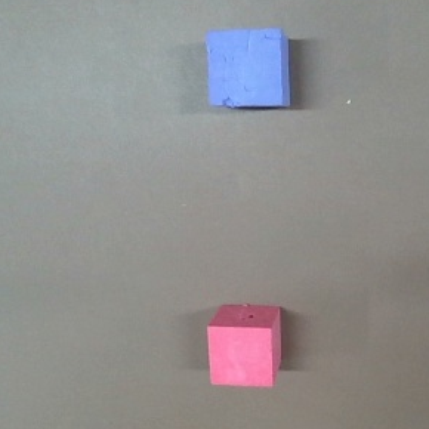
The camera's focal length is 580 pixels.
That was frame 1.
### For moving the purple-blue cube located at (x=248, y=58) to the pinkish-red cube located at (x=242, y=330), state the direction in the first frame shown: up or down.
Down

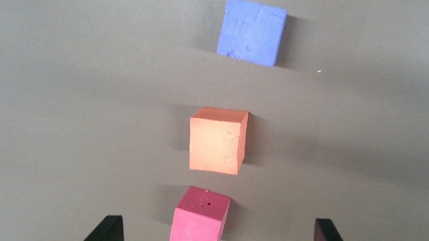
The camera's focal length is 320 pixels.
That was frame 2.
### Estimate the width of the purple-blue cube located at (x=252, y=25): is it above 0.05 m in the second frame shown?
Yes

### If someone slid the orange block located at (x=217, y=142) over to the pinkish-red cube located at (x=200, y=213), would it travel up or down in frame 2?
Down

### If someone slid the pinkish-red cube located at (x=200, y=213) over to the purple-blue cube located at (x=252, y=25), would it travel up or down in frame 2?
Up

